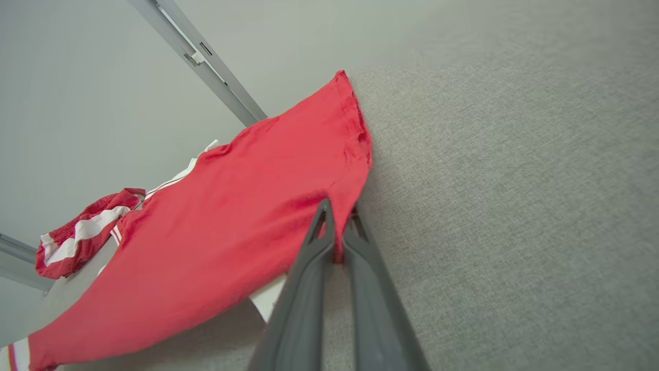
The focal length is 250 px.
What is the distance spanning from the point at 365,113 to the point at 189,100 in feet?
2.043

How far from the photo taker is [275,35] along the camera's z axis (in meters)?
0.634

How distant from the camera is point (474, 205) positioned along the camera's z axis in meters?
0.162

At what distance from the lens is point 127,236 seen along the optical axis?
14.32 inches

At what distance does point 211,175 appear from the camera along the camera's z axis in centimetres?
36.3

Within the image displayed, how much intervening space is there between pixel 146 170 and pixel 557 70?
3.255 ft

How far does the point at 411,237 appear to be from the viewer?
0.169m

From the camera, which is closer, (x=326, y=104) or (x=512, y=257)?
(x=512, y=257)

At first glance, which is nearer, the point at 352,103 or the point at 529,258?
the point at 529,258

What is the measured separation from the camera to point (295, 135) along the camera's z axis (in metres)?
0.309

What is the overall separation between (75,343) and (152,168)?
0.725m

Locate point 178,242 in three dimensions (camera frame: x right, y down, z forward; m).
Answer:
(-0.163, 0.063, 0.272)

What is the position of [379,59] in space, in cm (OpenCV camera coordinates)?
(7.3, -18.0, 36.3)

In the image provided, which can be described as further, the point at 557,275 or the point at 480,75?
the point at 480,75

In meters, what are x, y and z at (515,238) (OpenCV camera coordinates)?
(0.106, 0.030, 0.142)

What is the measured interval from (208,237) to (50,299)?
473 millimetres

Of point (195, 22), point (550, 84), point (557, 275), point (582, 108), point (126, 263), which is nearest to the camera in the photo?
point (557, 275)

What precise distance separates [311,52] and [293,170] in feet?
1.778

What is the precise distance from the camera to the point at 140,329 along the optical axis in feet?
0.614

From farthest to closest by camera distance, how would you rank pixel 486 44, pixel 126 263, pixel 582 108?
1. pixel 126 263
2. pixel 486 44
3. pixel 582 108

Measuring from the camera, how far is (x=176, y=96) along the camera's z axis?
0.691 meters

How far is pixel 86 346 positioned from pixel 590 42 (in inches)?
19.34

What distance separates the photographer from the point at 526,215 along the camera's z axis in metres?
0.146
